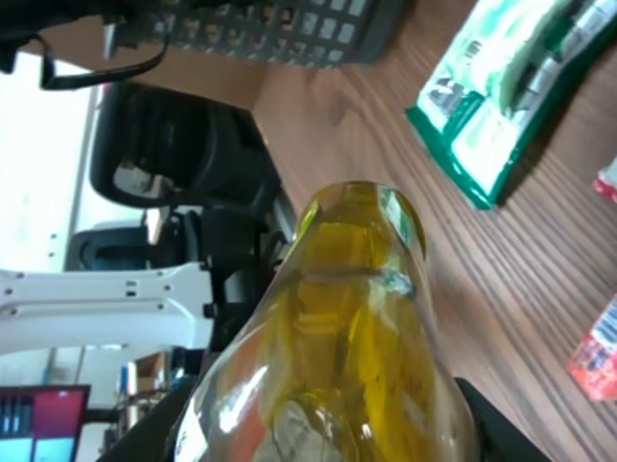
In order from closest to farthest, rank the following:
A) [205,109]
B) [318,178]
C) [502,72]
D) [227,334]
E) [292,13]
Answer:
[502,72]
[227,334]
[292,13]
[318,178]
[205,109]

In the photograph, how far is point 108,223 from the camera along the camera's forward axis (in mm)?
2998

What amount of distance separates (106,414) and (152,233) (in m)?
1.05

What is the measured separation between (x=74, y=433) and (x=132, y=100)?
104.7cm

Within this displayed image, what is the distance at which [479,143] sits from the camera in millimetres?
405

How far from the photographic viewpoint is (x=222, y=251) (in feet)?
8.09

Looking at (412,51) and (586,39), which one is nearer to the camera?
(586,39)

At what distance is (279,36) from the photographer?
1.739ft

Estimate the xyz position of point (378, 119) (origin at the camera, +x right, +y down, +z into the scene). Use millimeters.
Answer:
(77, -122, 569)

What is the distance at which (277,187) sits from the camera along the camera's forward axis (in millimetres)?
1818

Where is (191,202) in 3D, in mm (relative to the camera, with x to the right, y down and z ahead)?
(-407, -101, 1863)

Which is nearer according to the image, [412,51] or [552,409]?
[552,409]

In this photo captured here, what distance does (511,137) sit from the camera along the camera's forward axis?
0.37 m

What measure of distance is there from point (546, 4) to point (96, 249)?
8.623ft

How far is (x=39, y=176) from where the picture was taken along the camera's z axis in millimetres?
2751

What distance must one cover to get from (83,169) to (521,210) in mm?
2777

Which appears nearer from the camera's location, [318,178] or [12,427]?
[318,178]

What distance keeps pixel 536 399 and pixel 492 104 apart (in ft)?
0.70

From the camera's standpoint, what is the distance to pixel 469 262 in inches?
16.56

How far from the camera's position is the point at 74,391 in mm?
1596

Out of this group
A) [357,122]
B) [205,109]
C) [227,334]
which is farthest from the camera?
[205,109]

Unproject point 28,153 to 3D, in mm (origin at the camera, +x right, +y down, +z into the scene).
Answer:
(-1397, -389, 2665)

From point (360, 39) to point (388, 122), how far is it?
0.312ft
